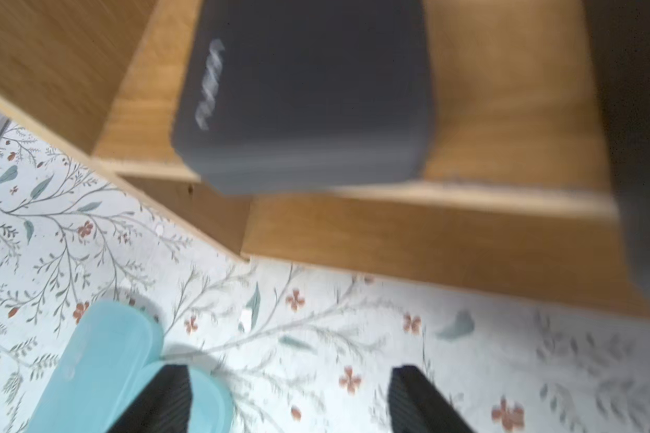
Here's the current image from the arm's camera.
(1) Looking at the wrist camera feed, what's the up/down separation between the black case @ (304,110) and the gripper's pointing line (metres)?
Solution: up: 0.065
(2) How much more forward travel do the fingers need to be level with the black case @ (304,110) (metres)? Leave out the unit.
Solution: 0.026
